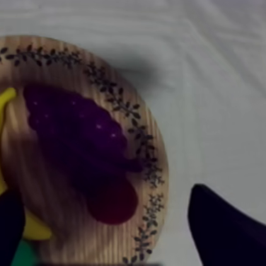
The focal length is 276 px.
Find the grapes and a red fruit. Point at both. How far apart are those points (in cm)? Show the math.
Grapes: at (73, 135), depth ≈ 22.8 cm
Red fruit: at (112, 199), depth ≈ 24.7 cm
Offset in the image plane ≈ 6.7 cm
Depth offset = 24.7 - 22.8 = 1.9 cm
Straight-line distance = sqrt(offset in the image plane^2 + depth offset^2) = sqrt(6.7^2 + 1.9^2) = 7.0 cm
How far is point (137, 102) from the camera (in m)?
0.281
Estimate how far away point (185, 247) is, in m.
0.299
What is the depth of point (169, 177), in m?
0.295
